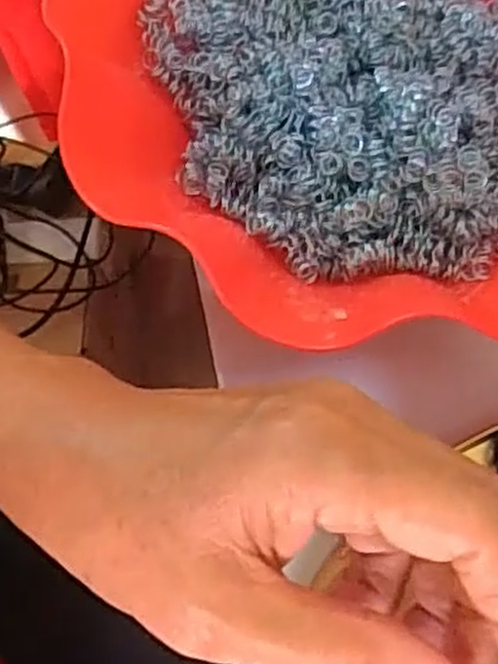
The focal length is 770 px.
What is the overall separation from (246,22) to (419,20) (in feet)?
0.224

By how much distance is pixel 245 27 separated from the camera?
283 millimetres

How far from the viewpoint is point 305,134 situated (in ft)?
0.882

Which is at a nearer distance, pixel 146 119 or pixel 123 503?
pixel 123 503

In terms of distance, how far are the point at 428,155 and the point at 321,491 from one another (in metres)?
0.132

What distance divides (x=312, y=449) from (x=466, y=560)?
0.042m

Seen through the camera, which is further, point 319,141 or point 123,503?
point 319,141

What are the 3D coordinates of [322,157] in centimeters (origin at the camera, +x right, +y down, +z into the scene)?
(2.6, -6.2, 26.6)

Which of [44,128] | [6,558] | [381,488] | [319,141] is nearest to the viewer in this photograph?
[381,488]

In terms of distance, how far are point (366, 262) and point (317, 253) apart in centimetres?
1.7

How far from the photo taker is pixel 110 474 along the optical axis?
7.96 inches

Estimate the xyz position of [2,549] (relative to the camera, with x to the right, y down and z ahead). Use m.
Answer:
(-0.112, 0.097, 0.374)

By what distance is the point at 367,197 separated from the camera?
10.26 inches

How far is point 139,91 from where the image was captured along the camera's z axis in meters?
0.283

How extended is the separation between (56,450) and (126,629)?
20.0cm

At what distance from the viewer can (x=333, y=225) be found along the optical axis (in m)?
0.263

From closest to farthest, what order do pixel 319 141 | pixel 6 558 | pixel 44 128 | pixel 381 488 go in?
pixel 381 488 → pixel 319 141 → pixel 6 558 → pixel 44 128

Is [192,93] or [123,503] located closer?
[123,503]

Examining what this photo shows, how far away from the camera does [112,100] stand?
0.272 meters

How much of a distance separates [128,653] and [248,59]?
273mm

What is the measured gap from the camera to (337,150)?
0.869 feet

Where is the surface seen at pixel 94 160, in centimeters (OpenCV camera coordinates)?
(-5.3, -6.0, 26.3)

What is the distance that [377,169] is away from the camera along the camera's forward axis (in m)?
0.261
